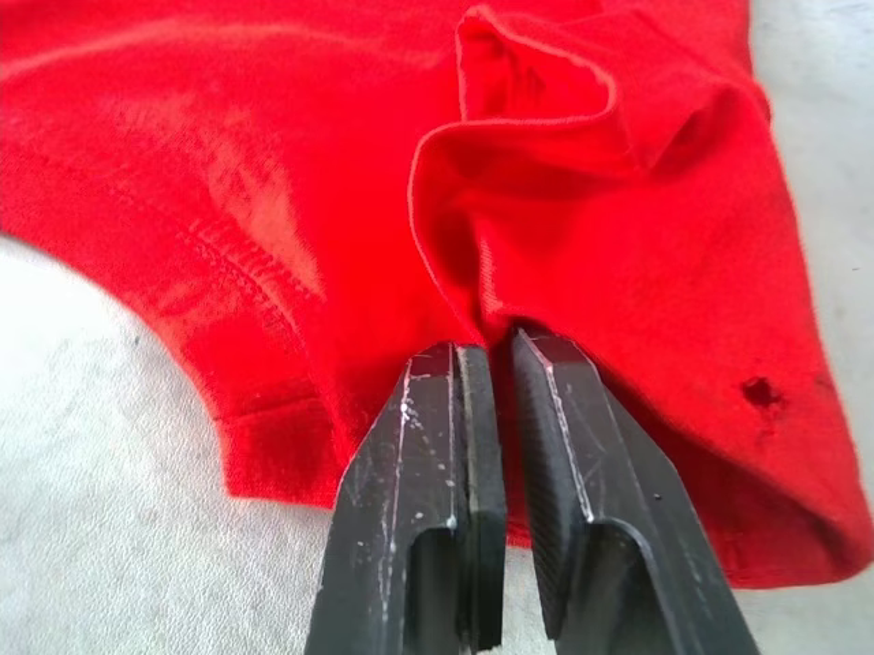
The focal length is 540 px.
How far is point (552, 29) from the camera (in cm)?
13.6
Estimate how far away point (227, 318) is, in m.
0.098
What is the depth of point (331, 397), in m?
0.090
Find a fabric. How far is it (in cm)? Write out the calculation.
Location: (322, 190)
Endpoints: (112, 293), (809, 293)
Apparent size = 809 - 112 = 697 px
Real size ~ 13.8 cm
Distance = focal length * real size / apparent size = 540 * 13.8 / 697 = 10.7 cm
